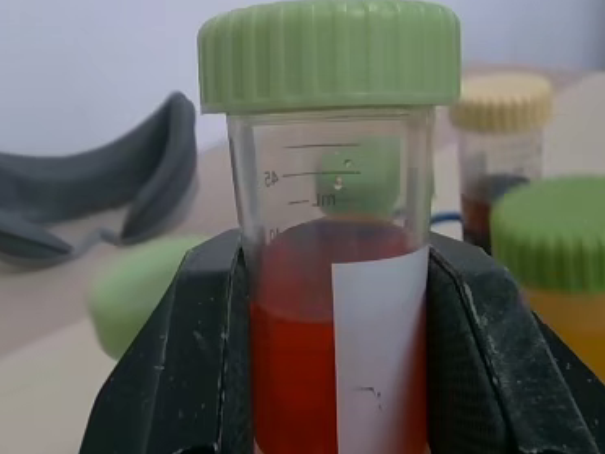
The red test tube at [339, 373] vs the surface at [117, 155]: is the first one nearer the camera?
yes
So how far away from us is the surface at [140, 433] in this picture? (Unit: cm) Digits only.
6.0
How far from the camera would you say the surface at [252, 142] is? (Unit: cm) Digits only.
7.6
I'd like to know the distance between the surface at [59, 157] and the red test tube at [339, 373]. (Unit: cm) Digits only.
46.1
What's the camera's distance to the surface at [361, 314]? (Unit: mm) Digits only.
74
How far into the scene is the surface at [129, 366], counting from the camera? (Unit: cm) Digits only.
6.7
